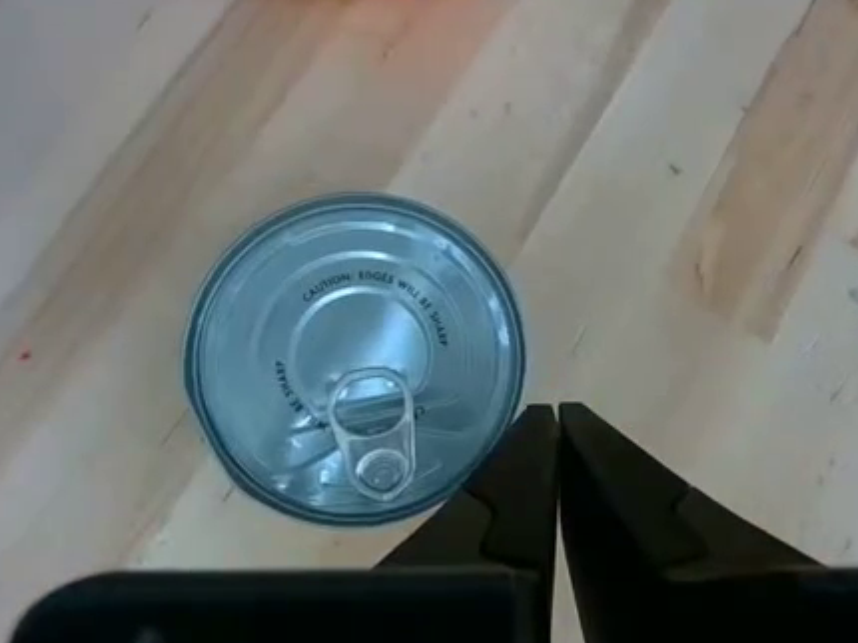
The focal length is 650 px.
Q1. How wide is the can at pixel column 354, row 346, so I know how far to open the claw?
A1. Maybe 0.086 m.

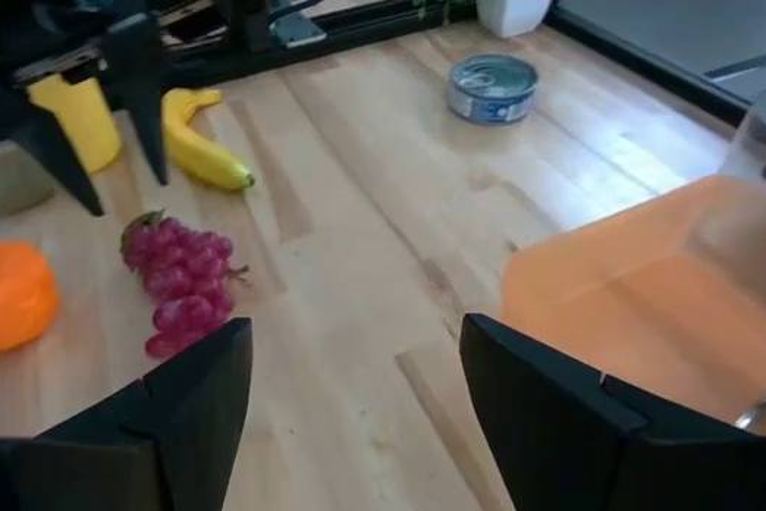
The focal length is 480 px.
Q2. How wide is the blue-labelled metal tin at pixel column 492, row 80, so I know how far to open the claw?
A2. Maybe 0.081 m.

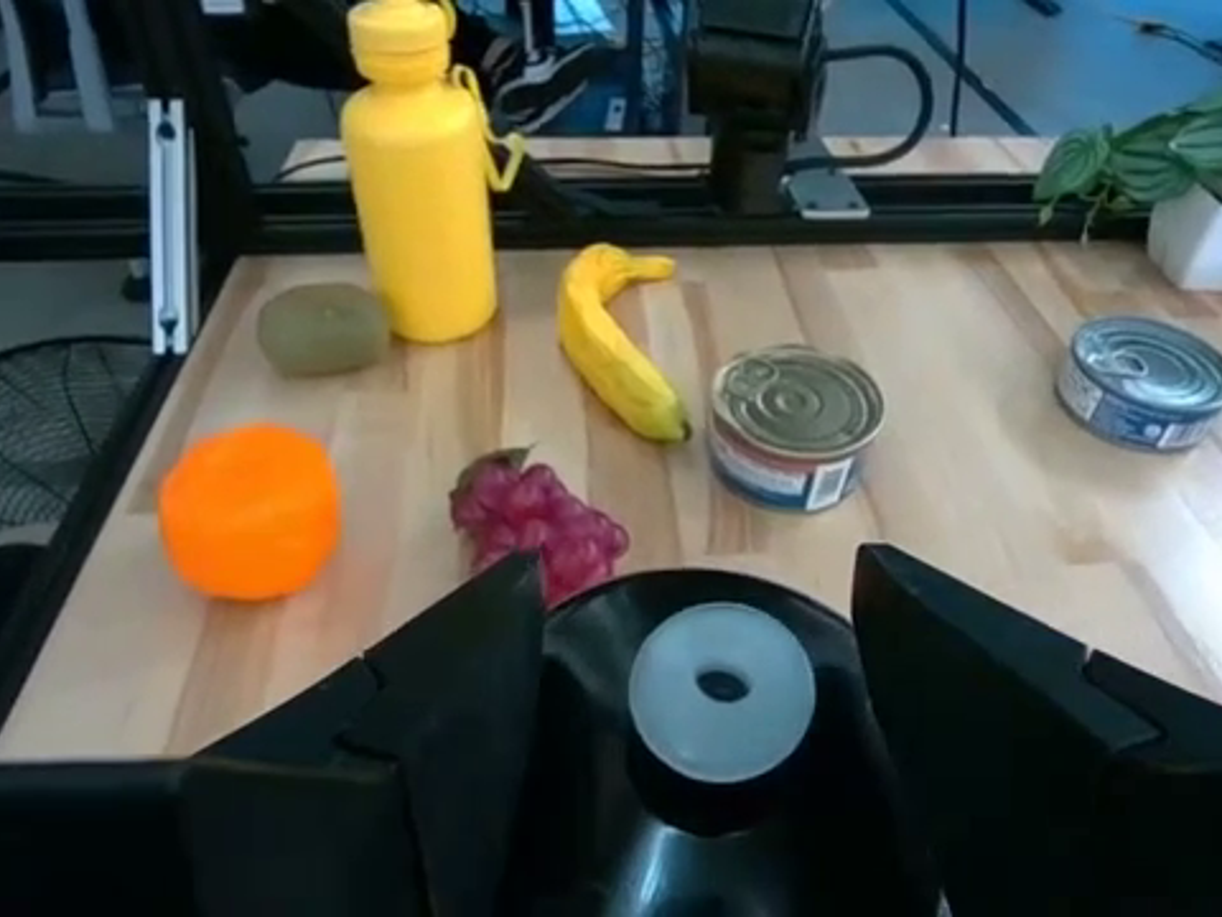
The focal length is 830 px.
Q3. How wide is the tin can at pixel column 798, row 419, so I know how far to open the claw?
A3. Maybe 0.078 m.

